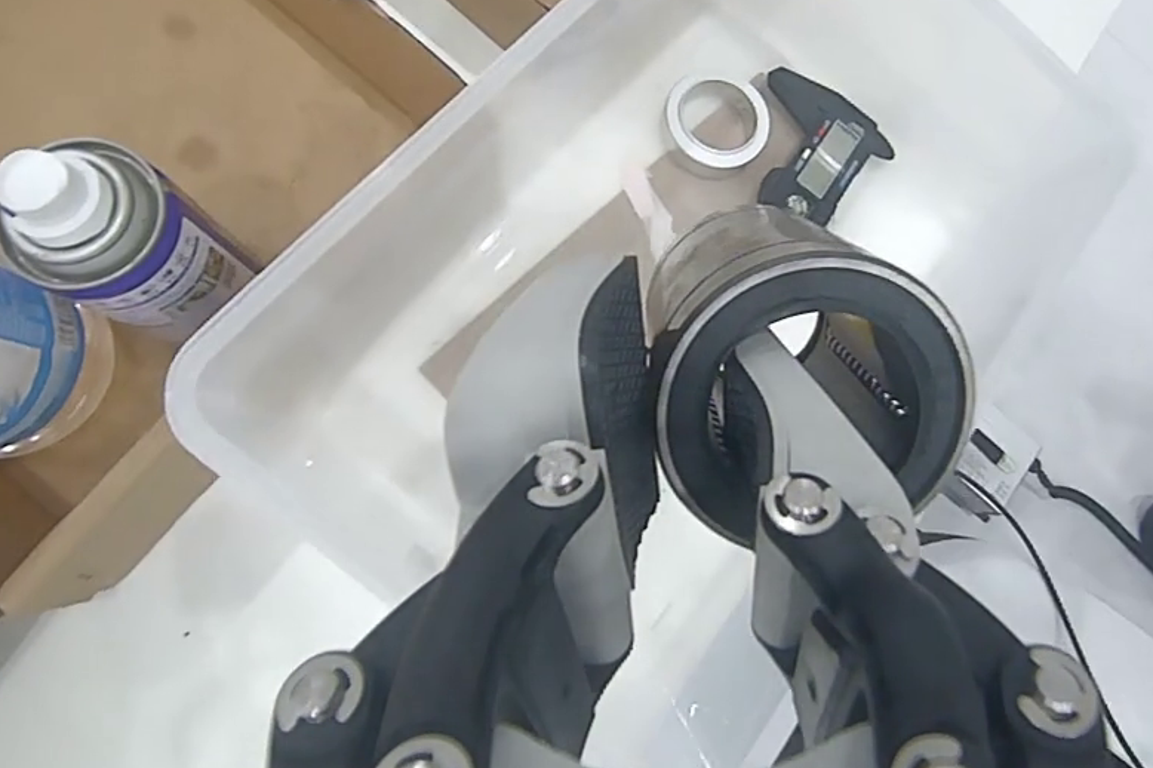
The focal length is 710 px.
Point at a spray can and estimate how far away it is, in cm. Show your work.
Location: (86, 218)
Opposite edges: (56, 291), (165, 178)
Apparent size = sqrt((165 - 56)^2 + (291 - 178)^2) = 157 px
Real size ≈ 4.1 cm
Distance from the camera = focal length * real size / apparent size = 710 * 4.1 / 157 = 18.5 cm
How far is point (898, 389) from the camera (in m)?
0.130
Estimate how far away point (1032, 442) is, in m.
1.077
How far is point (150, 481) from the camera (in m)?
0.211
